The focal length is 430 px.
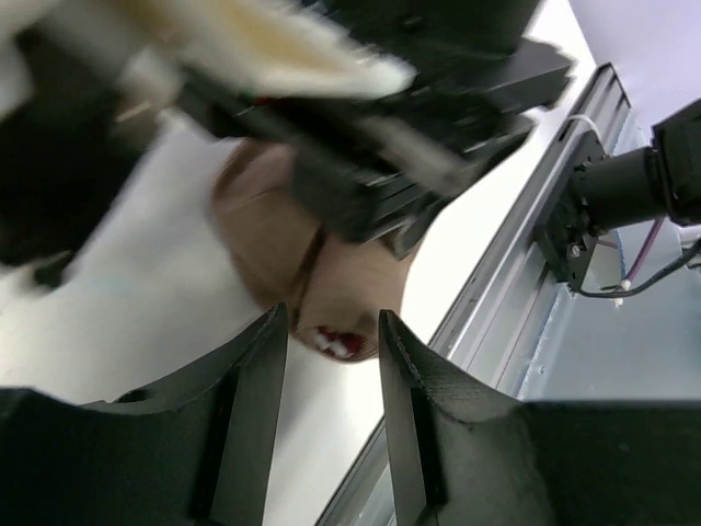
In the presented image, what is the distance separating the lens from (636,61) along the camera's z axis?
554 millimetres

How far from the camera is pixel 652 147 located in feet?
1.151

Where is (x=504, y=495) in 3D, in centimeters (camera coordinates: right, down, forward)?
(1.4, 2.1, 3.8)

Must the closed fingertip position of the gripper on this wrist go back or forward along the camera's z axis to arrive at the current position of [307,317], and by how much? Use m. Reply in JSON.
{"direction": "forward", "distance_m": 0.021}

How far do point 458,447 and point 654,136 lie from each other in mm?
401

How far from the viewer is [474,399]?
0.242ft

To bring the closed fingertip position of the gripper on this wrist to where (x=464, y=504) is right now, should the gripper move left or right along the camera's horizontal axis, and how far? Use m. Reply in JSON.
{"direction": "right", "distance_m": 0.019}

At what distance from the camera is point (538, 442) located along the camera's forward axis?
3.2cm

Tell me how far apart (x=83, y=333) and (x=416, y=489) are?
4.85 inches

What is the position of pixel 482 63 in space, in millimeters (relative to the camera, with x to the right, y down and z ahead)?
(27, -41, 87)

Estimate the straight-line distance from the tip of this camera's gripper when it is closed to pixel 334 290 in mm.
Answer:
20

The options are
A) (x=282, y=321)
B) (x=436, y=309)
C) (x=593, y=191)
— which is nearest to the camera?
(x=282, y=321)

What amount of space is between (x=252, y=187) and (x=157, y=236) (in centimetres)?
4.0

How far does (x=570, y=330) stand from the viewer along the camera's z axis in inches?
13.62

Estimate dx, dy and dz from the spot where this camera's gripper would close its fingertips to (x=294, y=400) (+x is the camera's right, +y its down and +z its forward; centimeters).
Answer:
(-1.8, 4.0, 3.4)

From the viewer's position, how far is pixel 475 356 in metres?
0.266

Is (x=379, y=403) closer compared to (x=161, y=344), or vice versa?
(x=161, y=344)

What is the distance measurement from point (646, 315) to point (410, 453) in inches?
20.37

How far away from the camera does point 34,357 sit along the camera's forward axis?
130mm

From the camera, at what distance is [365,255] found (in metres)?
0.173

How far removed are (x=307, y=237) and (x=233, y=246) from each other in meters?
0.030

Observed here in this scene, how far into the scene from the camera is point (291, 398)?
0.600ft

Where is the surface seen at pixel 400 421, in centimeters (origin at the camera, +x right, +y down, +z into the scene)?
(1.0, 3.0, 8.3)

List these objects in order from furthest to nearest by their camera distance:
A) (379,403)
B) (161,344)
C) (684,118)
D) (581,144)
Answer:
(581,144), (684,118), (379,403), (161,344)

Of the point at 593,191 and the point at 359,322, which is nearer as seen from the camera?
the point at 359,322

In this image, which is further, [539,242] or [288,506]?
[539,242]

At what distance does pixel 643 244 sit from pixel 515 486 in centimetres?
53.9
